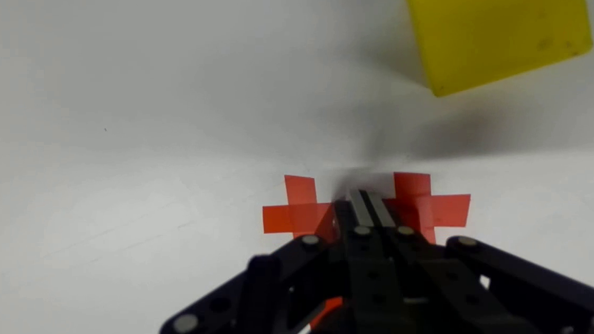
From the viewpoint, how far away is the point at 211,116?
22.3 cm

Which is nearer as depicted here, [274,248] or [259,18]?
[259,18]

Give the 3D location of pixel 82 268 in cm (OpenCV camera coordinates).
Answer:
(-17.7, 8.4, 29.5)

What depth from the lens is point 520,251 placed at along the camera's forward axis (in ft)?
0.624

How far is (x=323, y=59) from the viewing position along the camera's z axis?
19.5 cm

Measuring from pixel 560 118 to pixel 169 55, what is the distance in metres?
0.211

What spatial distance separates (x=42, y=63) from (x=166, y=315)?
20.6cm

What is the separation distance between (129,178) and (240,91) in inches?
4.27

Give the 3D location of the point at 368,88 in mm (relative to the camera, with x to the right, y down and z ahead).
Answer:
(37, -41, 191)

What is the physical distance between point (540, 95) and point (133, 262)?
0.927 ft

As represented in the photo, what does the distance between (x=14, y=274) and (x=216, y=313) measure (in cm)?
33.8

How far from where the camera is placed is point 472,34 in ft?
0.419

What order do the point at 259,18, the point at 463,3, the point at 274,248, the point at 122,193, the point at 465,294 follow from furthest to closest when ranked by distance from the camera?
the point at 122,193
the point at 274,248
the point at 259,18
the point at 463,3
the point at 465,294

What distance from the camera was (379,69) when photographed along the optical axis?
0.187m

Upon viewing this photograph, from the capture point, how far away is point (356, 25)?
18.5cm

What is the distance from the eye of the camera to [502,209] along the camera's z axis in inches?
7.38

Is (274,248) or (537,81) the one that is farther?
(274,248)

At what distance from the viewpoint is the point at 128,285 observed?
284 millimetres

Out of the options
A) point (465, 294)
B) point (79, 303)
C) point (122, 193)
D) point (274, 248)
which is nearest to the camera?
point (465, 294)

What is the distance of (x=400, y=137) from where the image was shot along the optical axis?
19.3cm

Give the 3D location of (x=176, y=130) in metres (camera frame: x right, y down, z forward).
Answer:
(-0.078, -0.023, 0.233)

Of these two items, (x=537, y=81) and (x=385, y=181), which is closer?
(x=537, y=81)

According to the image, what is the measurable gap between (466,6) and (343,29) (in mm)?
72
